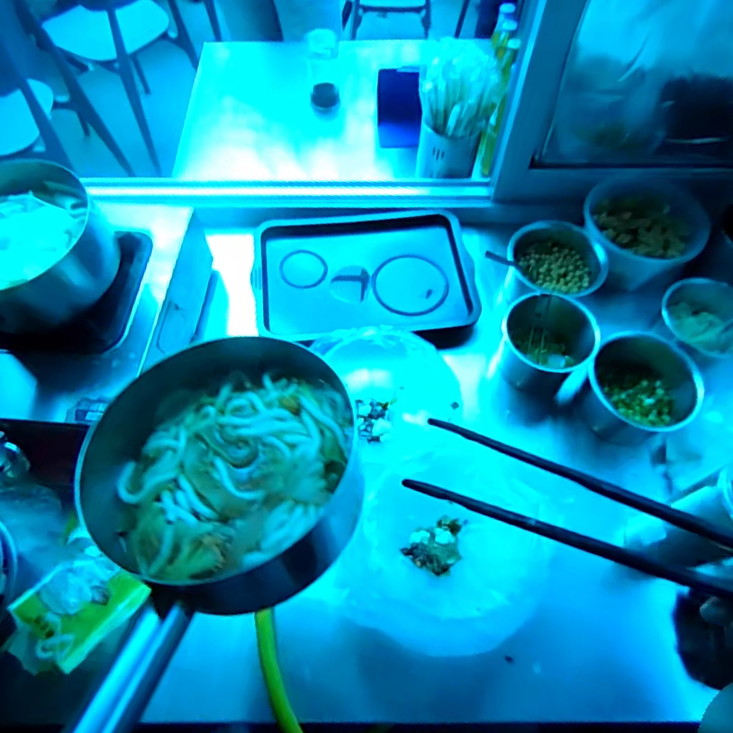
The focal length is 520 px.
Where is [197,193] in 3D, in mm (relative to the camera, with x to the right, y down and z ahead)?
(-236, -242, 719)

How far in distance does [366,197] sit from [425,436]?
42.9 centimetres

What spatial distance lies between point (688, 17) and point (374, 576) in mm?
1205

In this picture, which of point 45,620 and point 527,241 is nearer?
point 45,620

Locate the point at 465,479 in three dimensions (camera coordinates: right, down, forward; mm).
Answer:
(104, 119, 542)

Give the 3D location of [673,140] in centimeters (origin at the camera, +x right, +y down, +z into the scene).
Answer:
(47.3, -34.8, 79.5)

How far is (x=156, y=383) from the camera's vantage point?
0.396 m

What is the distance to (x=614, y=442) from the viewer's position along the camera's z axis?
706 mm

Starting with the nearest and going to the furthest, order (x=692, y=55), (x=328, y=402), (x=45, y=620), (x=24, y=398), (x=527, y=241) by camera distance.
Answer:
1. (x=328, y=402)
2. (x=45, y=620)
3. (x=24, y=398)
4. (x=527, y=241)
5. (x=692, y=55)

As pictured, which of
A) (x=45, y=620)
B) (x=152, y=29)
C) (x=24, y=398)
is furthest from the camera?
(x=152, y=29)

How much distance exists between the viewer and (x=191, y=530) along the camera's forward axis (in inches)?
13.28

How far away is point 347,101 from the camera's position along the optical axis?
1082mm

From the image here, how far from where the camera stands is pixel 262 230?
785 mm

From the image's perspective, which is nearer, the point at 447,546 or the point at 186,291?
the point at 447,546

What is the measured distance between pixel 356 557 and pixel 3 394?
17.82 inches

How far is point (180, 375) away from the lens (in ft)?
1.348

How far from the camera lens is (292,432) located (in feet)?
1.234

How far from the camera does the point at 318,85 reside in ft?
3.514

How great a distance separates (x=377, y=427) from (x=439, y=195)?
16.75 inches

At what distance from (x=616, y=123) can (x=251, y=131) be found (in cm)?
67.3

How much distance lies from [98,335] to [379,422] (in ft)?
1.127

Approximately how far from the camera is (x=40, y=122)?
1.504m

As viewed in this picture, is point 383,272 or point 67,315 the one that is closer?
point 67,315
